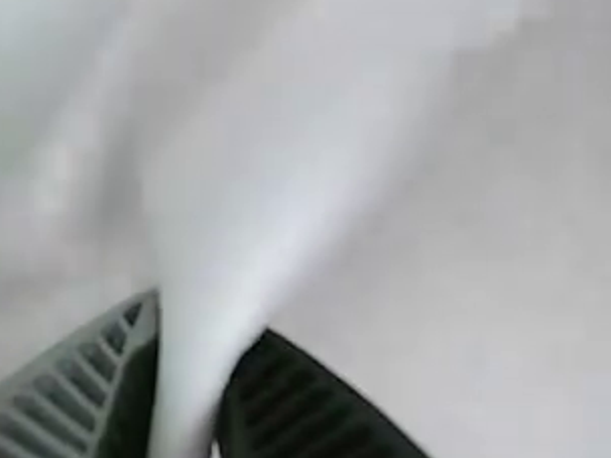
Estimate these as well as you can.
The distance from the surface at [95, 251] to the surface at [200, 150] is 2.8 cm.
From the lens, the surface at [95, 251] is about 15.8 cm away.
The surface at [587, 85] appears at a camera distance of 14.3 cm.
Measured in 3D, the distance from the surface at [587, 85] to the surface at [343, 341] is 6.0 cm.
